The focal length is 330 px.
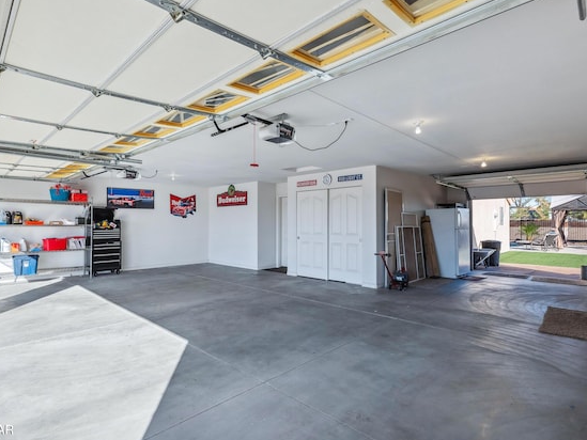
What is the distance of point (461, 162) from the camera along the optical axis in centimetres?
684

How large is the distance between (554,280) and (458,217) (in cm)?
251

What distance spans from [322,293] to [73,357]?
4243mm

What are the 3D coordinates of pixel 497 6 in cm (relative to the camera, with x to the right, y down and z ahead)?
(104, -109, 173)

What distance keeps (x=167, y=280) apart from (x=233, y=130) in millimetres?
4873

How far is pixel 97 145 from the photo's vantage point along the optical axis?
463 cm

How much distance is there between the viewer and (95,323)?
4.41 meters

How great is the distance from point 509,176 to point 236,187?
7150 millimetres

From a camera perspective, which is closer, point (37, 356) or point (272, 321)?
point (37, 356)

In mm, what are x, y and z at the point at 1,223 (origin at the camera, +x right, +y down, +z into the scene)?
(-6660, 87, 7164)

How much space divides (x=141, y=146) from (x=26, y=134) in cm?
142

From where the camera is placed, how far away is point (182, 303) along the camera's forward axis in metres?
5.52

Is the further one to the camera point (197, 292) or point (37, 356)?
point (197, 292)

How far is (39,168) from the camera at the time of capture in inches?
252

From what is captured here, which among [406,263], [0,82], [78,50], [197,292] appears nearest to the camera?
[78,50]

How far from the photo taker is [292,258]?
8592 mm

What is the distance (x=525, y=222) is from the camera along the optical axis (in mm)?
19391

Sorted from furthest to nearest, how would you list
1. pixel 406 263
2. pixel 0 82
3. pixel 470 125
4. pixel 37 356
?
pixel 406 263 → pixel 470 125 → pixel 37 356 → pixel 0 82

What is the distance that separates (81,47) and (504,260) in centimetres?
1417

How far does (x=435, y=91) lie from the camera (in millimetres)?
3125

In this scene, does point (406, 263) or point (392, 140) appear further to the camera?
point (406, 263)

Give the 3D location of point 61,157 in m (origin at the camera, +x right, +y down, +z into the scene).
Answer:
(-3.64, -0.98, 4.97)

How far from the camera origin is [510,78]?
9.48ft
